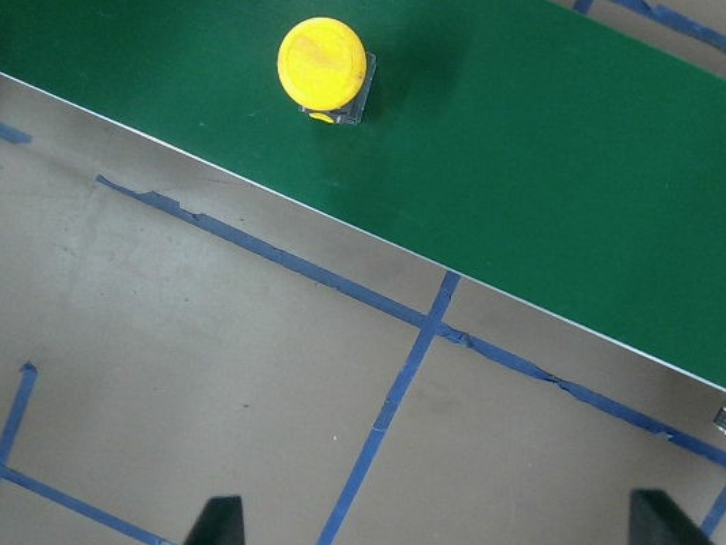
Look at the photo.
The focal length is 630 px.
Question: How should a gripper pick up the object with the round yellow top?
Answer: Grip it gently by its sides and avoid pressing down on the round top.

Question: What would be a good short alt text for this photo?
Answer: Yellow-topped object on green, beside blue tape lines

Question: What distance separates the point @ (492, 210) from pixel (89, 183)?
Answer: roughly 27.8 centimetres

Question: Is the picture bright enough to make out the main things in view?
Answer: Yes, it's clear enough

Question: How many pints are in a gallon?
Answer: 8 pints

Question: Estimate the real-world distance between pixel (549, 259) and pixel (176, 79).
Answer: roughly 22.8 centimetres

